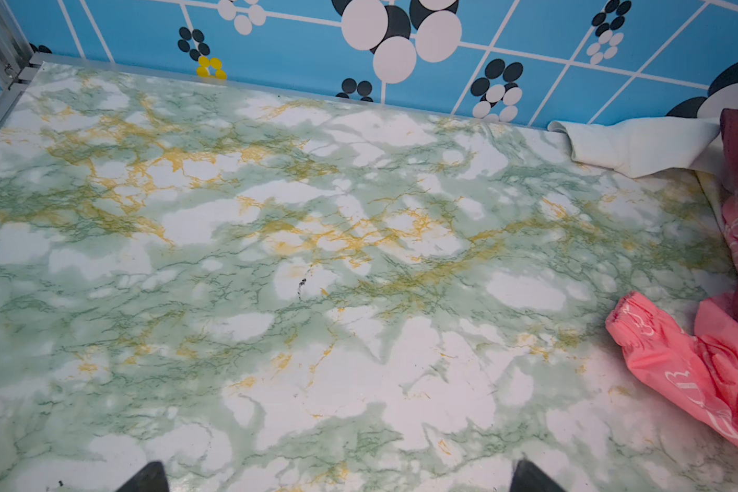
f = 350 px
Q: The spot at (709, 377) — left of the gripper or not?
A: No.
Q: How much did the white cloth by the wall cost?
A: Can't tell from the photo
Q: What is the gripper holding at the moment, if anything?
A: Nothing
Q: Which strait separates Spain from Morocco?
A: The Strait of Gibraltar separates Spain from Morocco.
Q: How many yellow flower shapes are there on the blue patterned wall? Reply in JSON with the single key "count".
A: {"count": 1}
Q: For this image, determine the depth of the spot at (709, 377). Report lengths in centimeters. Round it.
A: Its depth is about 33 cm.
